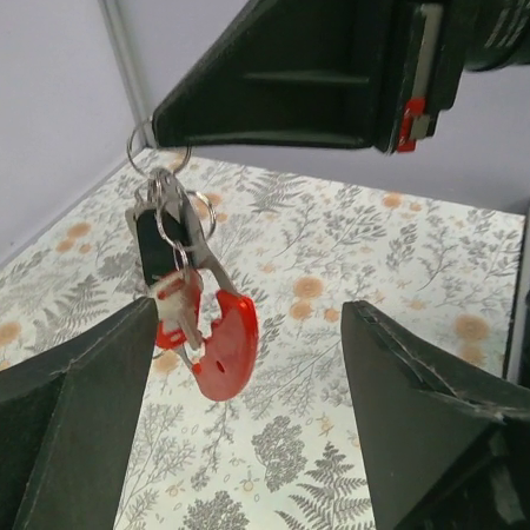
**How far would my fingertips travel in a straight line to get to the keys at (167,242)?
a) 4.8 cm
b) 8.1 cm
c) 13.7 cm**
a

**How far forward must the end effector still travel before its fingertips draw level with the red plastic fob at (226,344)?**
1.4 cm.

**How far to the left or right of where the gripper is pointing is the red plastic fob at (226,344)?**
1.0 cm left.

